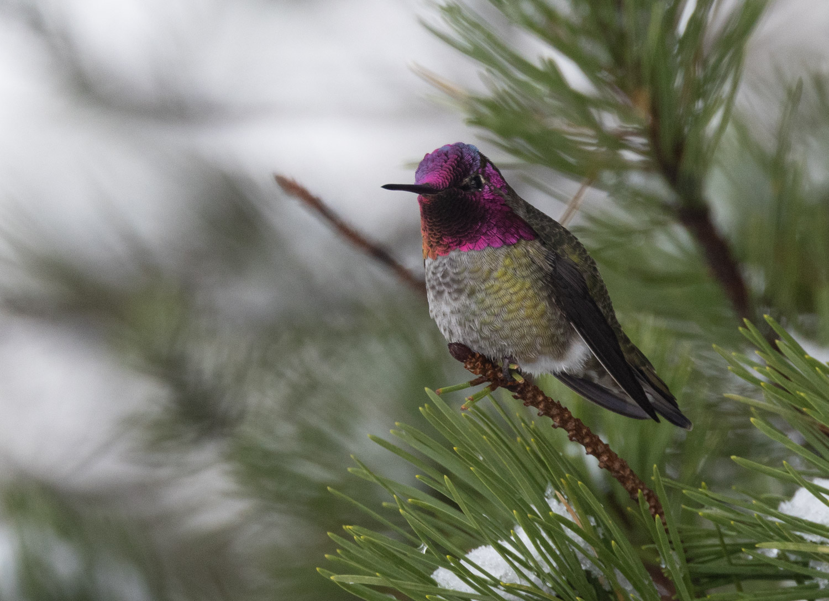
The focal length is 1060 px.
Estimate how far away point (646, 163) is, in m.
0.262
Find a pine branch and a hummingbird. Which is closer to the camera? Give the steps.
Pine branch: at (560, 422), depth ≈ 20.1 cm
Hummingbird: at (524, 286), depth ≈ 25.1 cm
Comparison: 20.1 < 25.1
Answer: pine branch
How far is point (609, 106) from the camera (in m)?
0.253
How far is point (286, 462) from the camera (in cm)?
33.2
